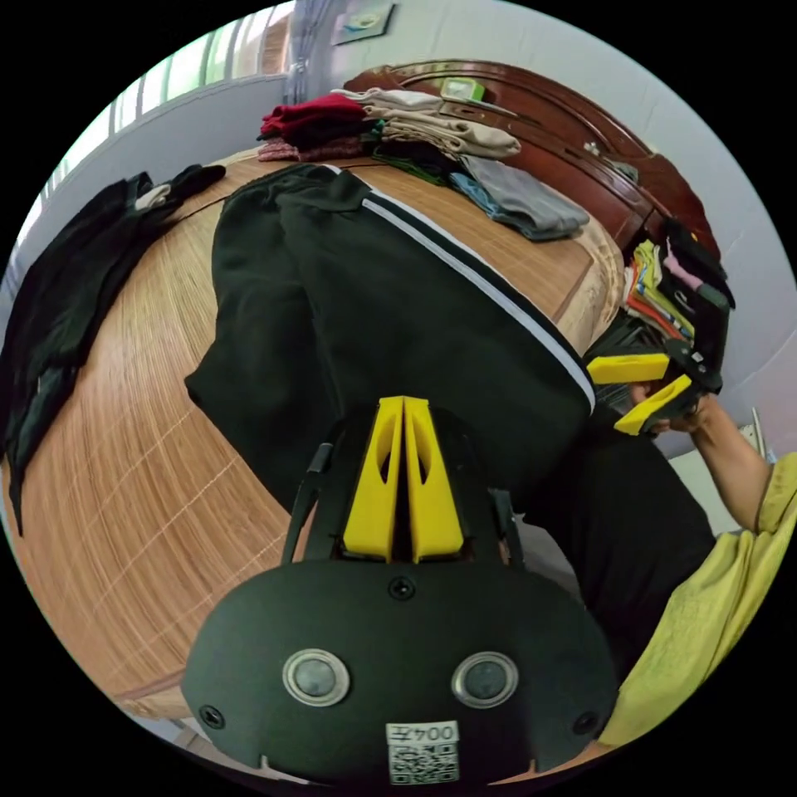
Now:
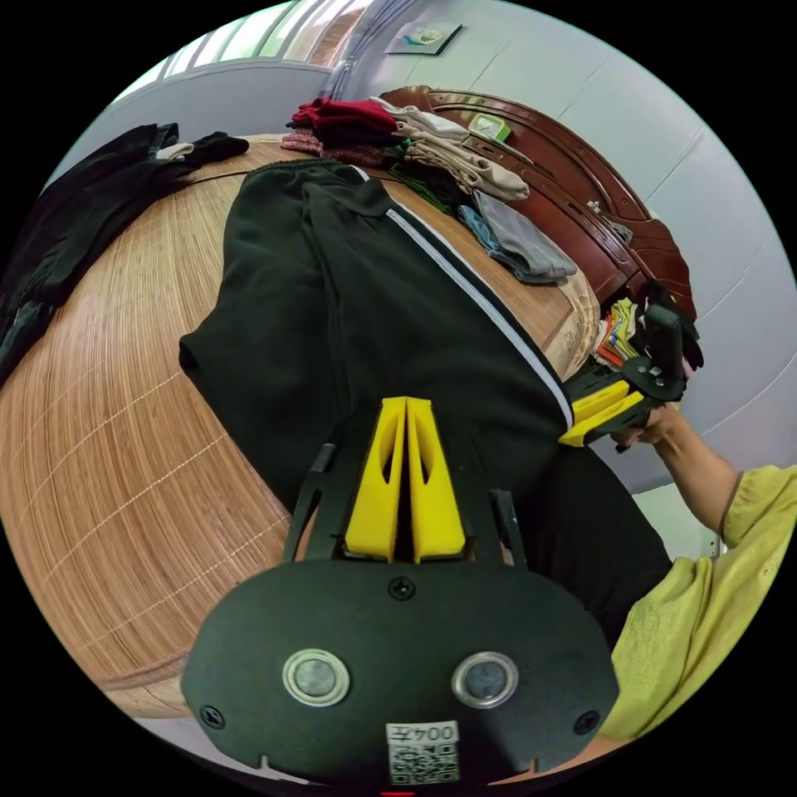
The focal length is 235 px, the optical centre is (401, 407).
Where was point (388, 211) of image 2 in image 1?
[364, 201]
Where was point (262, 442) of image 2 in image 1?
[265, 459]
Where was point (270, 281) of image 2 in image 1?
[256, 305]
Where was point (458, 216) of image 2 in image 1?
[452, 184]
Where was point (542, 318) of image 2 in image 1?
[560, 276]
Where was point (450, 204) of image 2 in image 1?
[441, 175]
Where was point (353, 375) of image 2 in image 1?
[341, 381]
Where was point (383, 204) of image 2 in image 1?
[358, 195]
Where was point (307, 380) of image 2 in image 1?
[299, 394]
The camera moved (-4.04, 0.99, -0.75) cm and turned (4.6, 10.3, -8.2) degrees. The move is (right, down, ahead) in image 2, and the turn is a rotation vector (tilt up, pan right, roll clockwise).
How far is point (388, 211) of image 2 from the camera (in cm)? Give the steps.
Same point in image 1: (364, 201)
Lens distortion: too large to triangulate
Depth: about 28.6 cm
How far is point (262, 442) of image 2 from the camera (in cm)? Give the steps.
Same point in image 1: (265, 459)
Lens distortion: too large to triangulate
Depth: about 13.8 cm
